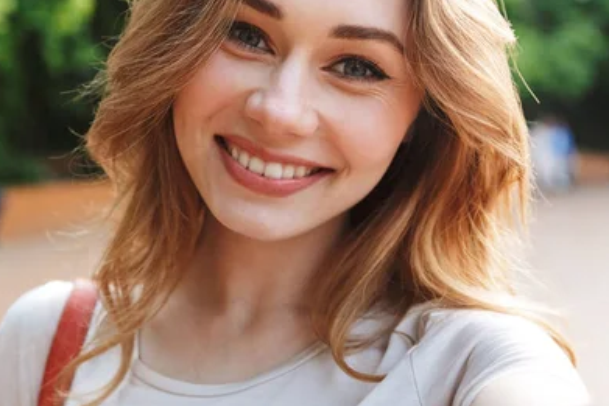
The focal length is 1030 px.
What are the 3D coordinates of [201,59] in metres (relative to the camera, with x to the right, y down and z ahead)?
(-0.14, -0.19, 1.36)

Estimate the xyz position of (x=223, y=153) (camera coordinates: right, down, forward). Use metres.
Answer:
(-0.11, -0.07, 1.38)

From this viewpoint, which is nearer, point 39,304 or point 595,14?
point 39,304

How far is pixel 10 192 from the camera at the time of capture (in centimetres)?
1310

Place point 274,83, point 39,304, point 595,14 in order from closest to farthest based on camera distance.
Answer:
point 274,83, point 39,304, point 595,14

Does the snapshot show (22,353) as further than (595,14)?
No

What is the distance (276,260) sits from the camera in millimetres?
1540

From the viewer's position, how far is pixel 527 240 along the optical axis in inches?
77.8

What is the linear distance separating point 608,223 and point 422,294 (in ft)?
48.8

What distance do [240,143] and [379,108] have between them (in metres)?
0.19

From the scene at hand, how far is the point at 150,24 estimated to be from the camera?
1.47m

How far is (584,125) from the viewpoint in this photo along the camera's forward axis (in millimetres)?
26148

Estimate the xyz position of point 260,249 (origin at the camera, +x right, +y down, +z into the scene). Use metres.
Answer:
(-0.07, 0.07, 1.55)

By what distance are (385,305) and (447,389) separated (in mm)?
260

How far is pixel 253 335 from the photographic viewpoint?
1.48m

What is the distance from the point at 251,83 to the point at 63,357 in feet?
1.67

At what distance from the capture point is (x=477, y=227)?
1.48 metres

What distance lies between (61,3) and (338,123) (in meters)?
9.33

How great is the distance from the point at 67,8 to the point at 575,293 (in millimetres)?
5161

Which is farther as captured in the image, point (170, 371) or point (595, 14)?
point (595, 14)

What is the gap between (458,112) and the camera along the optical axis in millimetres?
1345

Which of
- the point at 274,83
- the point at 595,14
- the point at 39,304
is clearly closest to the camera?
the point at 274,83

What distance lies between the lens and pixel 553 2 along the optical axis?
70.3ft
